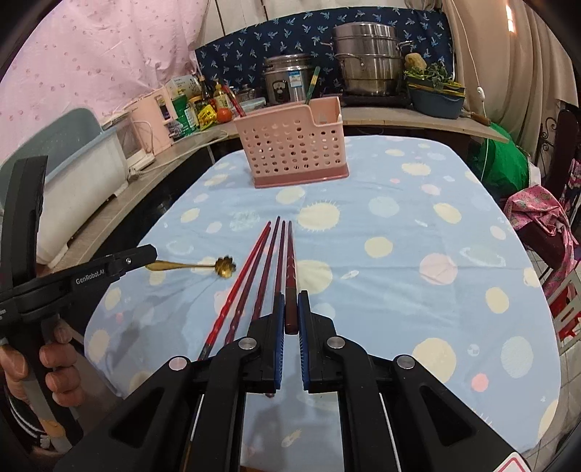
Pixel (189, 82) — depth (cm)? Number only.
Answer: 95.9
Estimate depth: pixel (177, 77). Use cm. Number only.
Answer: 87.4
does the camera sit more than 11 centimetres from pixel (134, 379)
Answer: yes
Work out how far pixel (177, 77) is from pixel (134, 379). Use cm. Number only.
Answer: 136.6
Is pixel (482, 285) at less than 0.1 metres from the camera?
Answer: no
